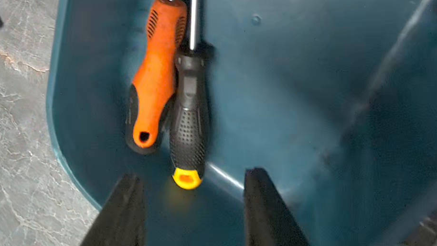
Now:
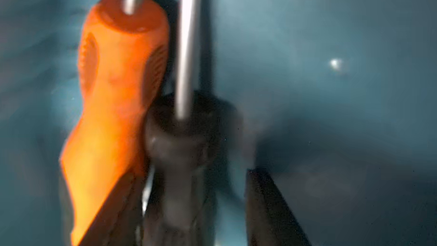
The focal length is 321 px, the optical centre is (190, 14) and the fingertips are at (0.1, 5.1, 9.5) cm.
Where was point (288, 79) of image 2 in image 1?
[233, 31]
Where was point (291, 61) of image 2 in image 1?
[233, 23]
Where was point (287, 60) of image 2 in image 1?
[232, 22]
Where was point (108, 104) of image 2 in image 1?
[160, 40]
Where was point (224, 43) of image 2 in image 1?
[210, 17]
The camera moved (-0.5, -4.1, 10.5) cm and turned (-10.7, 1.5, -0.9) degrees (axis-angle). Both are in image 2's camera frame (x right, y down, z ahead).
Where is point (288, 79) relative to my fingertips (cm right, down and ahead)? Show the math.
Same point in image 1: (233, 31)
Lens distortion: small
Without the rotation = (233, 31) rotated by (10.7, -1.5, 0.9) degrees = (225, -29)
Parallax in y = -29 - 79 = -108 px
Pixels from centre = -29 - 14 = -43 px
Depth = (focal length × move down - pixels from centre × move ahead) / parallax = (321 × (-4.1) - (-43) × 10.5) / (-108) = (-1316.1 - (-451.5)) / (-108) = -864.6 / (-108) = 8.0 cm
Right of the camera = (x - centre x) × depth / focal length = (288 - 190) × 8.0 / 321 = 2.4 cm
Down from the camera = (y - centre y) × depth / focal length = (79 - 14) × 8.0 / 321 = 1.6 cm
Offset = (right, down, depth) - fingertips = (2.4, 1.6, 8.0) - (0.1, 5.1, 9.5) = (2.3, -3.5, -1.5) cm
Is that point where the fingertips would close? no
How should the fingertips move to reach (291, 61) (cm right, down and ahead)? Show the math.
Same point in image 1: (233, 23)
Lens distortion: small
Without the rotation = (233, 23) rotated by (10.7, -1.5, 0.9) degrees = (225, -37)
Parallax in y = -37 - 61 = -98 px
Pixels from centre = -37 - 14 = -51 px
Depth = (focal length × move down - pixels from centre × move ahead) / parallax = (321 × (-4.1) - (-51) × 10.5) / (-98) = (-1316.1 - (-535.5)) / (-98) = -780.6 / (-98) = 8.0 cm
Right of the camera = (x - centre x) × depth / focal length = (291 - 190) × 8.0 / 321 = 2.5 cm
Down from the camera = (y - centre y) × depth / focal length = (61 - 14) × 8.0 / 321 = 1.2 cm
Offset = (right, down, depth) - fingertips = (2.5, 1.2, 8.0) - (0.1, 5.1, 9.5) = (2.4, -3.9, -1.5) cm
Is that point where the fingertips would close? no
